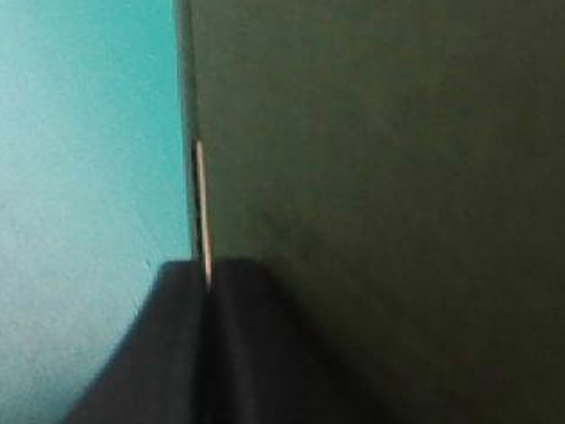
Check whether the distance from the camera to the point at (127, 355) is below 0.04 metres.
No

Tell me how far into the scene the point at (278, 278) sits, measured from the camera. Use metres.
0.113 metres

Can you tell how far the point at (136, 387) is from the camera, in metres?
0.086 metres

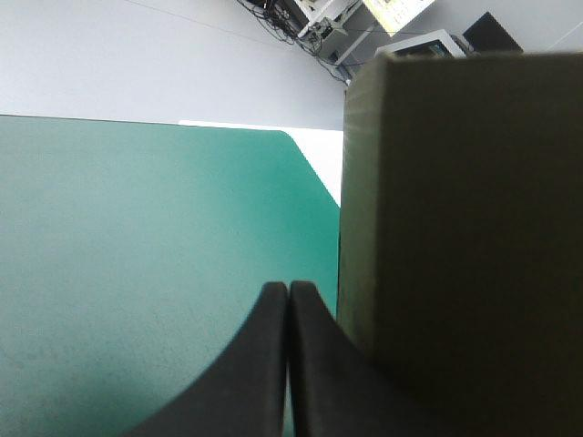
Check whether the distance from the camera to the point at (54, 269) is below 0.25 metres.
No

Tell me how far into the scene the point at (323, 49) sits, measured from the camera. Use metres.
3.591 metres

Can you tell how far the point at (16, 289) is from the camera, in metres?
0.391 metres

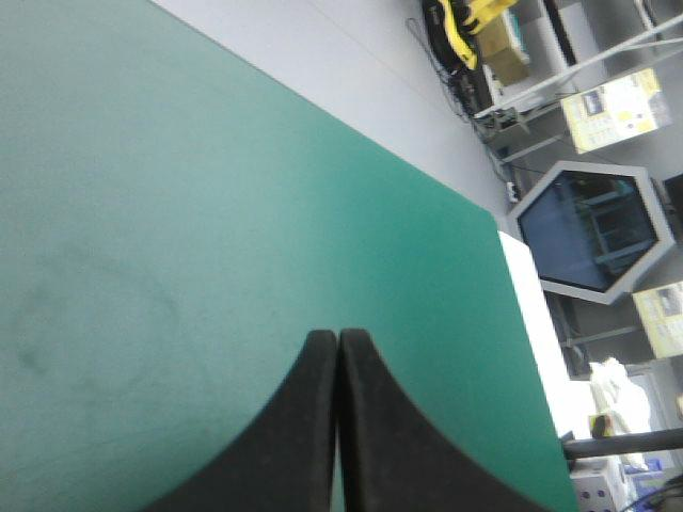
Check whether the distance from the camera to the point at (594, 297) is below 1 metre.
No

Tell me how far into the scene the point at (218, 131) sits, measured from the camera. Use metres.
0.424 metres

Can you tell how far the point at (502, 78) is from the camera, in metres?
3.630 metres

